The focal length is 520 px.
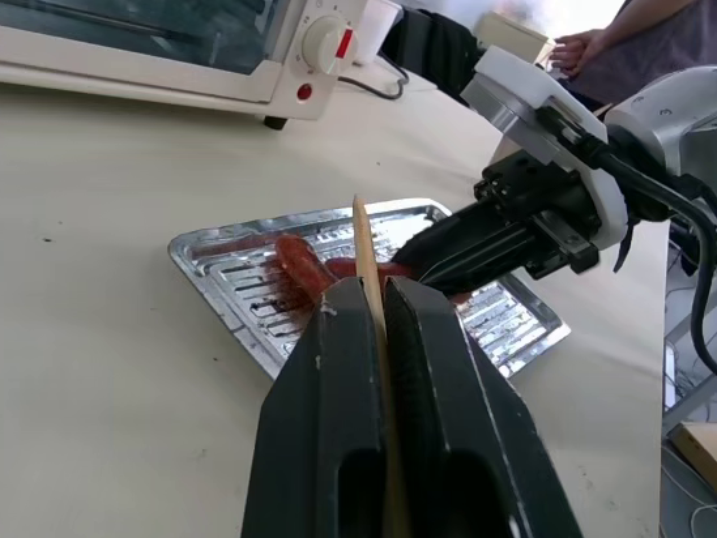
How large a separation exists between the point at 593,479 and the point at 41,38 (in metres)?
0.360

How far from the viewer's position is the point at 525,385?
0.912 feet

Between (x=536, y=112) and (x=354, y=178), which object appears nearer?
(x=536, y=112)

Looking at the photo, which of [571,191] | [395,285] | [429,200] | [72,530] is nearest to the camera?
[395,285]

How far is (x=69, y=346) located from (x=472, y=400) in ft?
0.551

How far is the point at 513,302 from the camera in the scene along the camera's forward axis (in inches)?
13.73

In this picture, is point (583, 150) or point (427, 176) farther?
point (427, 176)

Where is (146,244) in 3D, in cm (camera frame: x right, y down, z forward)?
(-10.1, -1.1, 23.8)

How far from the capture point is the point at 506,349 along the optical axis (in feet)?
0.972

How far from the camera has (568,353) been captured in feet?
1.088

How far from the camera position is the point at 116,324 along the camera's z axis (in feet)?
0.644

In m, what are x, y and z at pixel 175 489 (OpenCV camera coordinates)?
(-0.057, 0.068, 0.156)

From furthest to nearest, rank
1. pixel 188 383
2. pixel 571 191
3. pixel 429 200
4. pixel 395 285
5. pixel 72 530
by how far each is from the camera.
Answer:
pixel 429 200 > pixel 571 191 > pixel 188 383 > pixel 72 530 > pixel 395 285

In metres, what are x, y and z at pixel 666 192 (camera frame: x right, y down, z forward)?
(0.135, -0.034, 0.231)

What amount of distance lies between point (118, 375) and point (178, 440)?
0.112 feet

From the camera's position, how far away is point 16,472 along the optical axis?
14.2 cm

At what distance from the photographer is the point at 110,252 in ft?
0.739

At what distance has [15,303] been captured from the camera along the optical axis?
0.614ft

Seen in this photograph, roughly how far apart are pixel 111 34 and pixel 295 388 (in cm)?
30.2

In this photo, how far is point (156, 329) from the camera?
201 millimetres

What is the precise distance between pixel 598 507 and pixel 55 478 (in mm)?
222

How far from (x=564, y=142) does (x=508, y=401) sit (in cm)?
19.0

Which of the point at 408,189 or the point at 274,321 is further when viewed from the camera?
the point at 408,189
